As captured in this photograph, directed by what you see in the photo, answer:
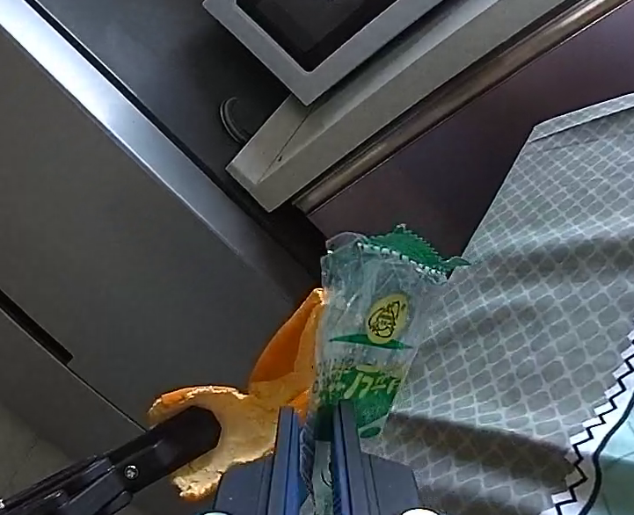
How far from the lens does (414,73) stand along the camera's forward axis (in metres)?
0.561

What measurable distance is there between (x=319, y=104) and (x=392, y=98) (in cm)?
28.1

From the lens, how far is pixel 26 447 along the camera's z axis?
1.187 metres

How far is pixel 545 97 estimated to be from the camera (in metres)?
0.533

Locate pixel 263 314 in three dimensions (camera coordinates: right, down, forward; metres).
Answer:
(-0.071, 0.075, 0.716)

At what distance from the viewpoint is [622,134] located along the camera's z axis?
0.309 metres

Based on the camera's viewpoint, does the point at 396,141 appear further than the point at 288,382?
Yes

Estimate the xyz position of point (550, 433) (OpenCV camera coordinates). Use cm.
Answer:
(9.4, 6.9, 19.4)

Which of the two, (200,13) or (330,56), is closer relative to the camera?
(330,56)

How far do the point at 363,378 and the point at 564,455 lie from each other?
0.122 meters

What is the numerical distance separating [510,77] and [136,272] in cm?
54.6

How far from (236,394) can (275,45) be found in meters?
0.706

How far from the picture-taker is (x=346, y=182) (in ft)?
2.193

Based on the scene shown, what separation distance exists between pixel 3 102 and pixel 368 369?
0.701 metres

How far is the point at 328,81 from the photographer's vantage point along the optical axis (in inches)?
31.64

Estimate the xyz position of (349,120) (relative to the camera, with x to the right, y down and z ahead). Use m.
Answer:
(0.038, -0.159, 0.616)

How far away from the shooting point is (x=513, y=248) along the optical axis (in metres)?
0.309

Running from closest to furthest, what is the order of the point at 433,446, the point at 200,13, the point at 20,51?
the point at 433,446, the point at 20,51, the point at 200,13

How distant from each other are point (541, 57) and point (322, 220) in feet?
1.138

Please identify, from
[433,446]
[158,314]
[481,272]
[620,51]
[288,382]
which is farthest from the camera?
[158,314]

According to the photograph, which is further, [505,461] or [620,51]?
[620,51]

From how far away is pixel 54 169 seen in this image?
65.7cm

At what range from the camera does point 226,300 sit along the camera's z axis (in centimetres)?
71.8
